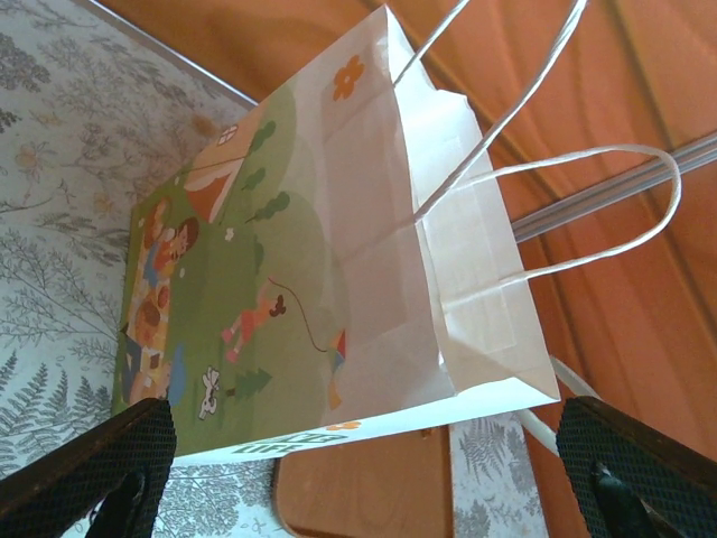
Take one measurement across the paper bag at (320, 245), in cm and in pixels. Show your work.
Actual size ≈ 28.1 cm
Edge pixels: (124, 301), (500, 195)
Size in pixels = √((500 - 124)² + (301 - 195)²) = 391 px
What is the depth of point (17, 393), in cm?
26.8
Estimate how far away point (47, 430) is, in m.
0.272
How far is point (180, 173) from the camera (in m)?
0.322
